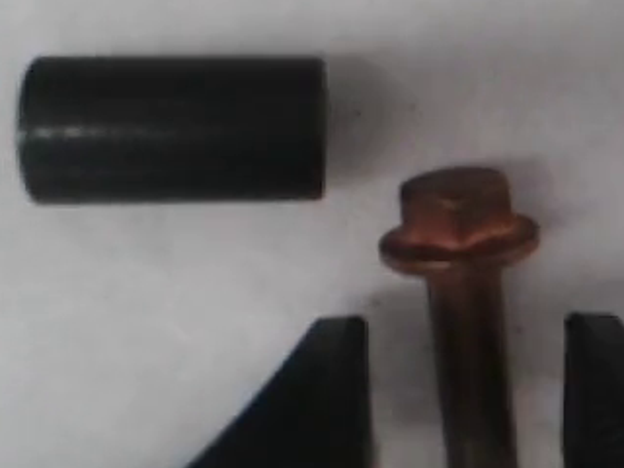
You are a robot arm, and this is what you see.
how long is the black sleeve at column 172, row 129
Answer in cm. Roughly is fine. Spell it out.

Four centimetres

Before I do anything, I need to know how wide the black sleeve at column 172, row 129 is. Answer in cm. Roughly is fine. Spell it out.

Two centimetres

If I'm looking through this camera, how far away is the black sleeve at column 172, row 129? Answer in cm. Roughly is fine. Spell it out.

Twelve centimetres

